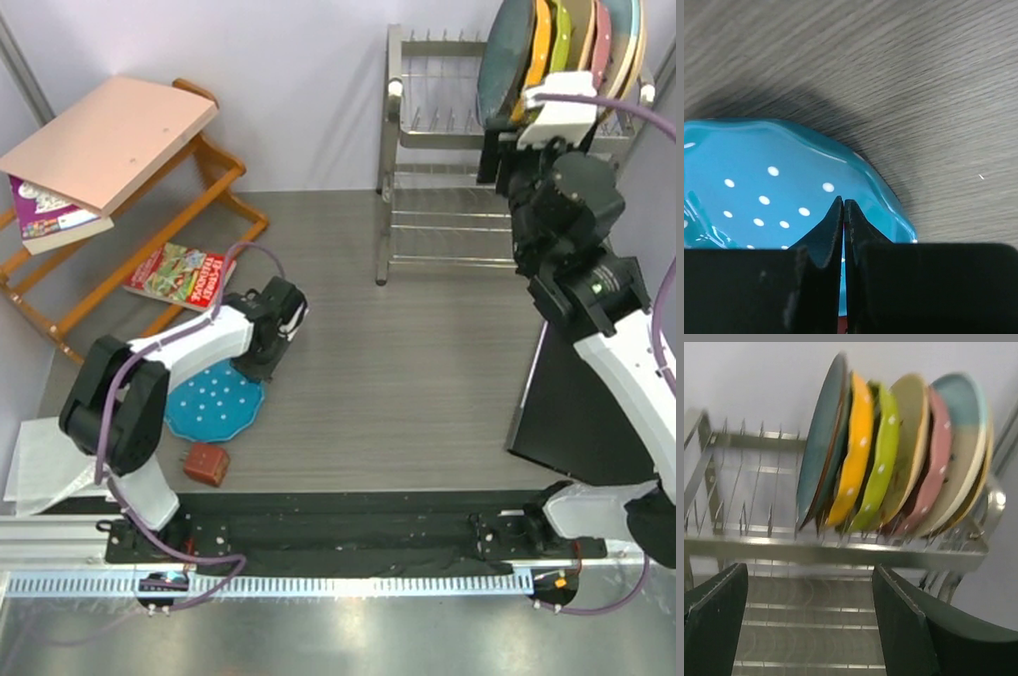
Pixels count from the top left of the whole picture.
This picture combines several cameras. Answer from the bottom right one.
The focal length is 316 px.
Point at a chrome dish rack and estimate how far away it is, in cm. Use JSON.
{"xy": [717, 539], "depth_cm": 33.9}
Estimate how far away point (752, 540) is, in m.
0.345
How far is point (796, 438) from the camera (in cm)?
52.0
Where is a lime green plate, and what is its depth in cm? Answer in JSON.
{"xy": [884, 454], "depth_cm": 31.8}
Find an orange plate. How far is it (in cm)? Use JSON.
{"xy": [855, 446], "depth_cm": 30.9}
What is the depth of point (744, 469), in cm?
55.6
